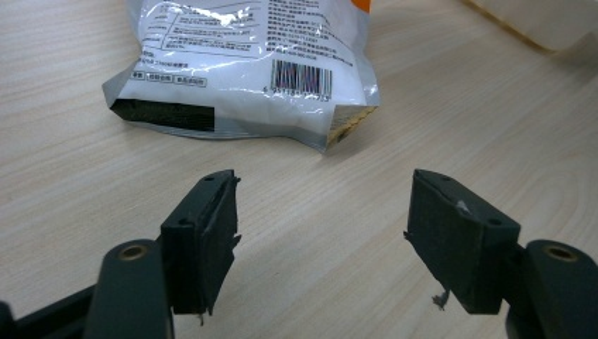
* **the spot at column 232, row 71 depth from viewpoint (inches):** 6.4
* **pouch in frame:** true
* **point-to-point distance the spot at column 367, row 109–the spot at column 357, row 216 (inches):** 2.5
